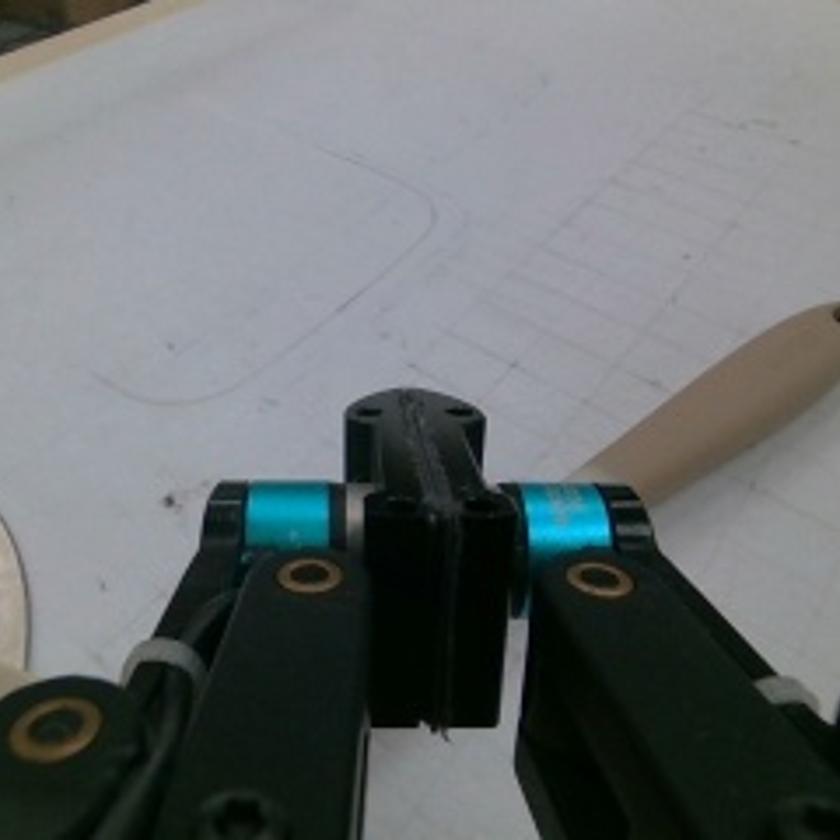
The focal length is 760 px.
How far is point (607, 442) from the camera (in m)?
0.205
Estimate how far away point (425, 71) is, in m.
0.365
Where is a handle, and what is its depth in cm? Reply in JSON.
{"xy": [771, 376], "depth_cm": 20.0}
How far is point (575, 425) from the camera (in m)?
0.210
